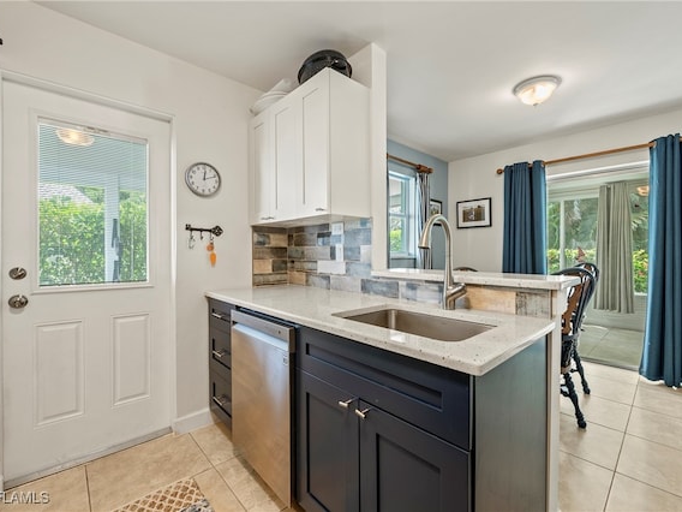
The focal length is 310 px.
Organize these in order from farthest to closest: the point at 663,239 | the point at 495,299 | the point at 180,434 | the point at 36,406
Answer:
the point at 663,239
the point at 180,434
the point at 36,406
the point at 495,299

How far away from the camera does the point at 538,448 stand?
1.18 metres

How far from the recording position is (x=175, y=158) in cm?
210

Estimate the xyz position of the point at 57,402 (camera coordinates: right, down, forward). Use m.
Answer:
(-1.56, 0.80, 1.79)

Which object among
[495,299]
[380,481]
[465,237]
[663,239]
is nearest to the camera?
[380,481]

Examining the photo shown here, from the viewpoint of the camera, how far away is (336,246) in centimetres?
227

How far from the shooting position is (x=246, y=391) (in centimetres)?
164

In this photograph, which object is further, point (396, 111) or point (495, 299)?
point (396, 111)

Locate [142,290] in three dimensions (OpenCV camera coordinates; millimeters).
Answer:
(-1274, 219, 2066)

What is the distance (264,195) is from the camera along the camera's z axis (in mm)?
2286

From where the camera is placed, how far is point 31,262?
172 centimetres

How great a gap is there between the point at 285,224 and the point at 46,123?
4.74 feet

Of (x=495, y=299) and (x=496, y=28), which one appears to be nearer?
(x=495, y=299)

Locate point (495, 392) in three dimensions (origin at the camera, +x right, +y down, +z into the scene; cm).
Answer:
(45, 39, 89)

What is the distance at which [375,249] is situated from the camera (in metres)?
1.99

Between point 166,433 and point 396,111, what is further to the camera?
point 396,111

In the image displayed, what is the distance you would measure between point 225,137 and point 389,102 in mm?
1450

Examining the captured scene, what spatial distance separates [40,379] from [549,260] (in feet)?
16.4

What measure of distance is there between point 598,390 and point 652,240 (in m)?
1.40

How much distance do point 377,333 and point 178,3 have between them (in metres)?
1.94

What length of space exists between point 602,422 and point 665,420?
1.46 feet

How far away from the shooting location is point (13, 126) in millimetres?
1679

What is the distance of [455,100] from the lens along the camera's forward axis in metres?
2.70
